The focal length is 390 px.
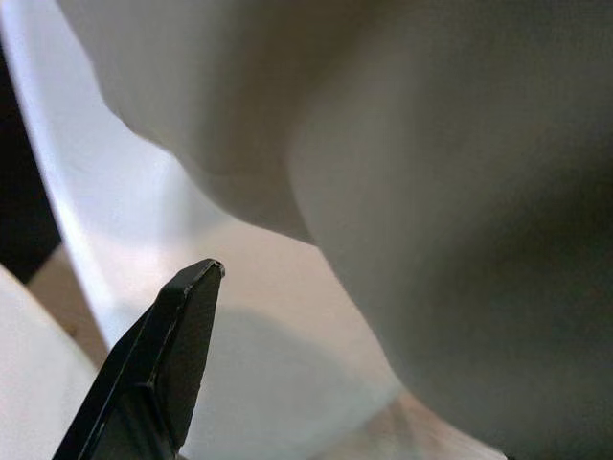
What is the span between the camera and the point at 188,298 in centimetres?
8.9

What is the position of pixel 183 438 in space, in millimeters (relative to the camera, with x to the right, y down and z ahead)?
(-28, 46, 85)

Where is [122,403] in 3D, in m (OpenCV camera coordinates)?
(-0.033, 0.031, 0.069)

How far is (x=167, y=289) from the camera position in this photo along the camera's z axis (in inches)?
3.58

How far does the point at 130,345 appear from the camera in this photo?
0.256 feet

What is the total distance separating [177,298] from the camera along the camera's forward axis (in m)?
0.088

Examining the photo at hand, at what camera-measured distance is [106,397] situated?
0.069 meters

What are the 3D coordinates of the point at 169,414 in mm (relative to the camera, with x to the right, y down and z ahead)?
(-28, 37, 77)

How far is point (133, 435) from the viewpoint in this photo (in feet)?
0.236

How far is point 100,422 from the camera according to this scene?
0.213ft

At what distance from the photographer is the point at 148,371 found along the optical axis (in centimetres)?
7.2

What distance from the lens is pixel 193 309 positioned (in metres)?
0.091
